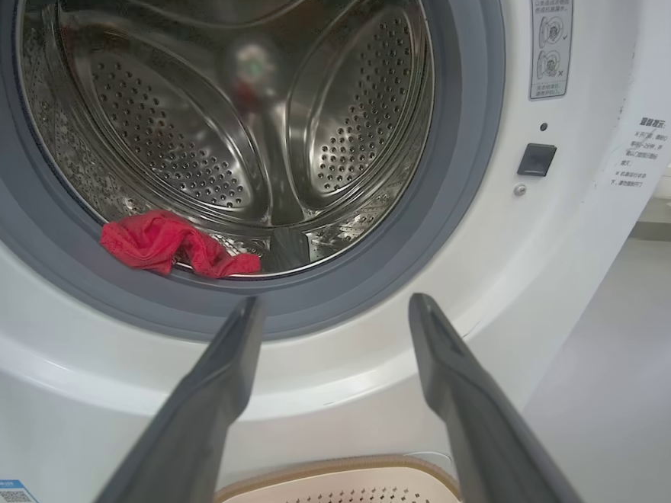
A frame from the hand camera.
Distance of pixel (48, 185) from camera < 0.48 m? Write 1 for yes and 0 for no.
1

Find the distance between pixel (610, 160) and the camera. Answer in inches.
Close to 10 in.

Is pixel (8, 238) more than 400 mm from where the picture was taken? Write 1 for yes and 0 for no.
0

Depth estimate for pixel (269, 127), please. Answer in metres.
Close to 0.58 m.

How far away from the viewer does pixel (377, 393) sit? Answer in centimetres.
Somewhere near 35 cm.

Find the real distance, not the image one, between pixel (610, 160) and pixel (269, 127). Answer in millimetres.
Somewhere around 454 mm.

